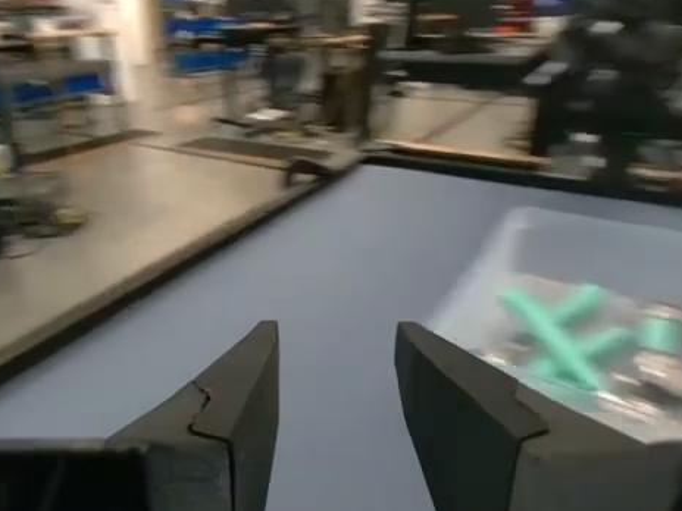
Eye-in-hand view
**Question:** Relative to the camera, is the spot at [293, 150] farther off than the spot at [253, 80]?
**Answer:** no

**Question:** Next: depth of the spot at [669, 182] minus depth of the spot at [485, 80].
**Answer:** about -0.43 meters

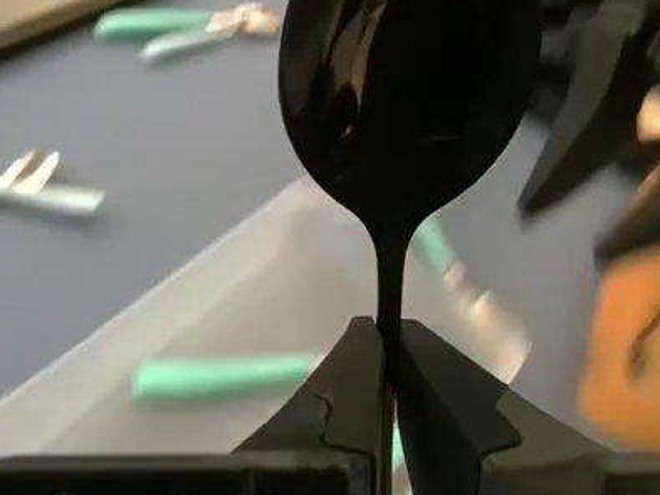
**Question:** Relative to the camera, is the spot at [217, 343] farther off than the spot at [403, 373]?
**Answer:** yes

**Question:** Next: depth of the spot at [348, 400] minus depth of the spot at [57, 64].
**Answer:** about -0.41 meters

